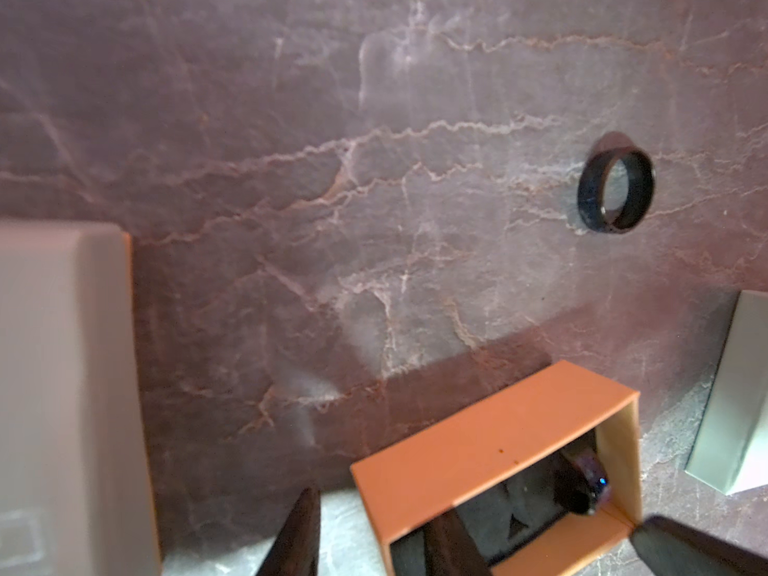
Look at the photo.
How far is the orange box seen at (436, 469) from my fingertips? Answer: 2.1 centimetres
